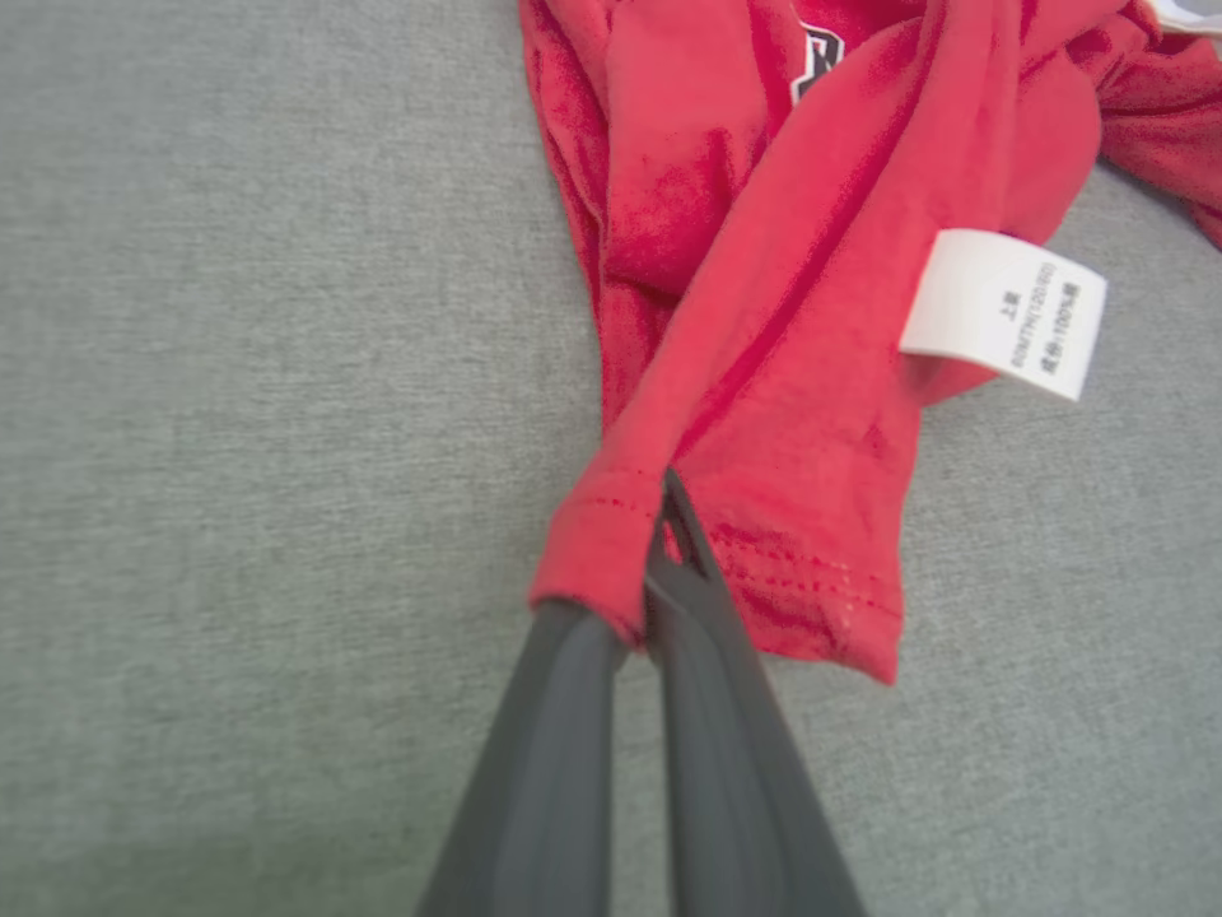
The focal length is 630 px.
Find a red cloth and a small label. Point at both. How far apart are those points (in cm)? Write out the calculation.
Red cloth: pixel (759, 208), depth ~ 11.9 cm
Small label: pixel (1007, 301), depth ~ 11.4 cm
Gap across the image ~ 4.9 cm
Depth gap = 11.9 - 11.4 = 0.5 cm
Total distance = sqrt(gap across the image**2 + depth gap**2) = sqrt(4.9**2 + 0.5**2) = 4.9 cm
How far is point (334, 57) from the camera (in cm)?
15.7
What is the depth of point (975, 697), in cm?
13.8
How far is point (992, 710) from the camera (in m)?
0.138
